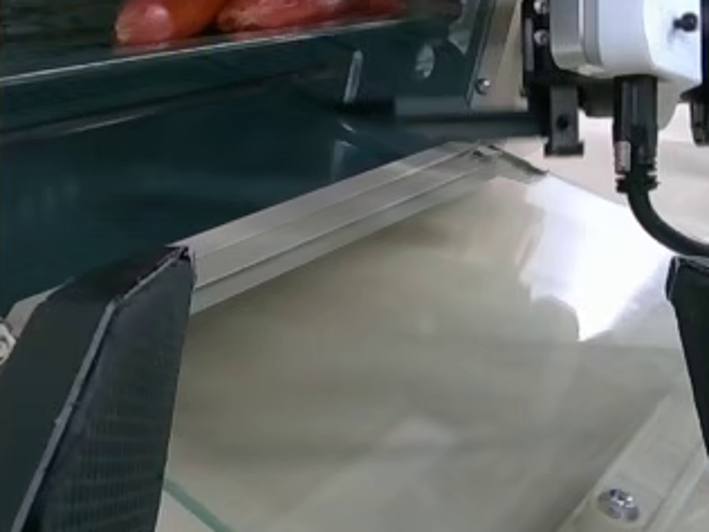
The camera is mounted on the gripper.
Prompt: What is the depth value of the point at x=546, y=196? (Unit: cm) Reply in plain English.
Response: About 45.7 cm.

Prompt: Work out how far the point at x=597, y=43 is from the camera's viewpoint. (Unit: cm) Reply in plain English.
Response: Somewhere near 25.0 cm.

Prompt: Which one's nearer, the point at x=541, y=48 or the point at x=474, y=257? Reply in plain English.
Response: The point at x=541, y=48 is the nearer one.

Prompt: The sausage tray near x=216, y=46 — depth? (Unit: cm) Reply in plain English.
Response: About 28.1 cm.

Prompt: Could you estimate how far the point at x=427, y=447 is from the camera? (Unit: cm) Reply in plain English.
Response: Its depth is about 27.7 cm.

